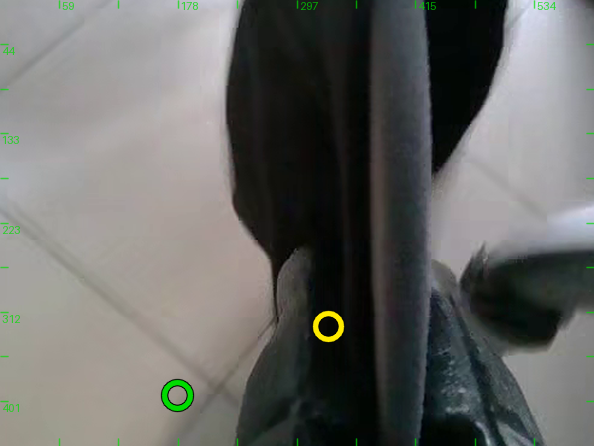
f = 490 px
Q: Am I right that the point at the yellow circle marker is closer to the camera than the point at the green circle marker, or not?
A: yes
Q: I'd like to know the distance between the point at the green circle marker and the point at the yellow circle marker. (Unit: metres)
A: around 0.69 m
